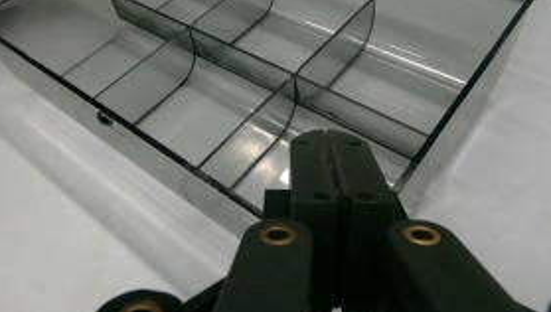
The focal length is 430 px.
How much greater is the camera distance to the spot at pixel (472, 52) than to the spot at pixel (510, 237)?
(A) 11cm (B) 8cm (C) 6cm
(C)
Which has more distance from the camera: the spot at pixel (508, 192) or the spot at pixel (271, 151)?
(A) the spot at pixel (508, 192) (B) the spot at pixel (271, 151)
(B)
depth of the spot at pixel (188, 2)
(A) 25cm (B) 11cm
(A)
between the spot at pixel (6, 164) and the spot at pixel (155, 275) which is further from camera
(A) the spot at pixel (6, 164) (B) the spot at pixel (155, 275)
(A)
Let me check the distance from the spot at pixel (6, 164) to the spot at pixel (271, 151).
(A) 11cm (B) 17cm (C) 8cm (D) 25cm
(A)
